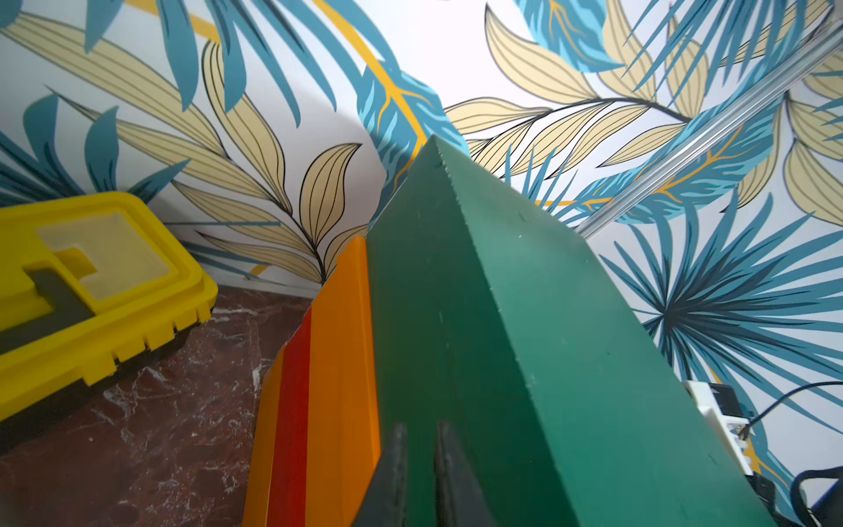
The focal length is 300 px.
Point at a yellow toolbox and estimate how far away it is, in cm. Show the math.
Location: (103, 284)
Endpoints: (84, 196), (111, 373)
Span in the image = √((111 − 84)² + (373 − 196)²) = 179 px
True span ≈ 18.5 cm
Distance = focal length × true span ÷ span in the image = 300 × 18.5 ÷ 179 = 31.0 cm
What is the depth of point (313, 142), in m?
0.441
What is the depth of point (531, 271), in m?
0.193
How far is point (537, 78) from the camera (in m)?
0.464
